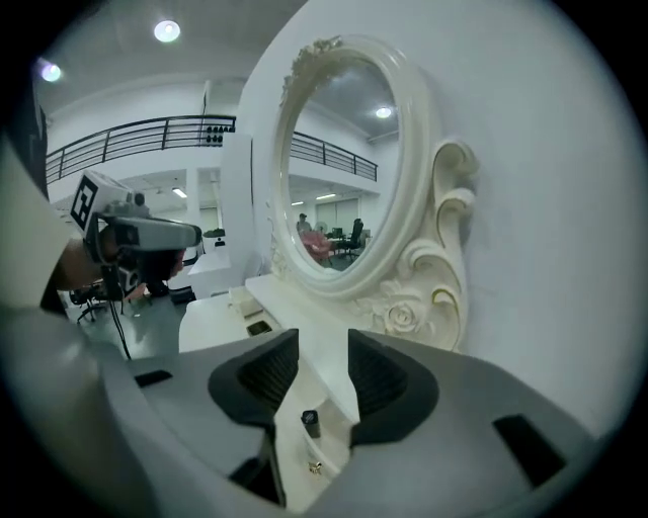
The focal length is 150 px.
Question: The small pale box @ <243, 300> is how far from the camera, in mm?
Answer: 491

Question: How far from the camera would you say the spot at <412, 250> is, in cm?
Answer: 18.8

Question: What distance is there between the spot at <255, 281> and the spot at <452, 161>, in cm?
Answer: 69.0

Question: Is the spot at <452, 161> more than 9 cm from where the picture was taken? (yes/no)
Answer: yes

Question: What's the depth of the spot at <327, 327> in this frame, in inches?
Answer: 13.2

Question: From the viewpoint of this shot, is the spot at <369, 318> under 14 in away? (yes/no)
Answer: yes

